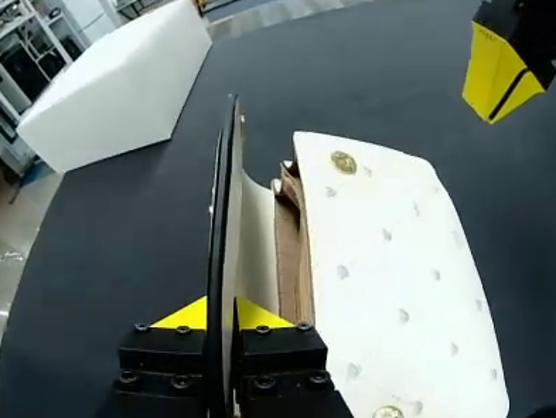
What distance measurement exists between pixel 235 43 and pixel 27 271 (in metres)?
0.654

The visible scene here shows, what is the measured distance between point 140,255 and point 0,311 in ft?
7.993

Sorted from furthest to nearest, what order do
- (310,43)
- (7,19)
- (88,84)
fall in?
(7,19), (310,43), (88,84)

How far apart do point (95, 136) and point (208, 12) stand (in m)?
0.856

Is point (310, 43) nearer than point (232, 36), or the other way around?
point (310, 43)

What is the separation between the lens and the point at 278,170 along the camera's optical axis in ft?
1.109

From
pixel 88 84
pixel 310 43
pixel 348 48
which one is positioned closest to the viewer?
pixel 88 84

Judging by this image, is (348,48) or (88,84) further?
(348,48)

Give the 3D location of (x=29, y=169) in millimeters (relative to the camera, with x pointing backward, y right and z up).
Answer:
(-2661, -2957, 451)

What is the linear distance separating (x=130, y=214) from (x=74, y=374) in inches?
8.85

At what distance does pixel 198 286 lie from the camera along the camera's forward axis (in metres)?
0.276

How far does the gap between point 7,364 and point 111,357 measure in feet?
0.745

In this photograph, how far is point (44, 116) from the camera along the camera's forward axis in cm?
39.8

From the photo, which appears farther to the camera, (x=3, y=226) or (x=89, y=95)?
(x=3, y=226)

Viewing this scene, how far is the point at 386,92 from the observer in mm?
370

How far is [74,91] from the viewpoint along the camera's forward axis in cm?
36.9

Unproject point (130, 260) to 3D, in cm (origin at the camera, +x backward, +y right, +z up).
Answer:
(-31.9, -17.1, -6.2)

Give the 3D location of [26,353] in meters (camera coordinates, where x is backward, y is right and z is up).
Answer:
(-0.264, -0.328, -0.209)

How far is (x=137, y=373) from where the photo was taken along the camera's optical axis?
6.9 cm

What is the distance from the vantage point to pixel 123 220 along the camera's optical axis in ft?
1.195

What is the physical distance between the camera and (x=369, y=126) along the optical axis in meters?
0.341

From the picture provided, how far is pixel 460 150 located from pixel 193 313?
1.028ft

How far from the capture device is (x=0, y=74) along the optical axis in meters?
1.965
